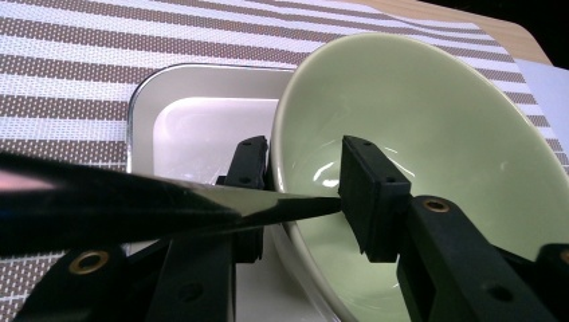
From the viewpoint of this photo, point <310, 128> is 12.8 cm away.
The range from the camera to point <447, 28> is 28.3 cm.
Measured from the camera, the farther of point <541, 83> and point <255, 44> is point <541, 83>.
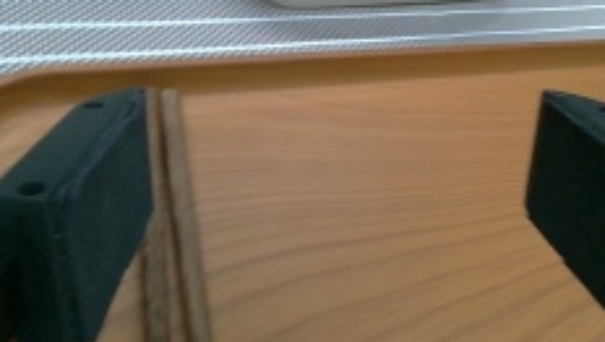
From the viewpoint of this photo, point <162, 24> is 19.7 cm away.
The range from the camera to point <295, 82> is 19.7 cm.
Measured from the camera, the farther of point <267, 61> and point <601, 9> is point <601, 9>.
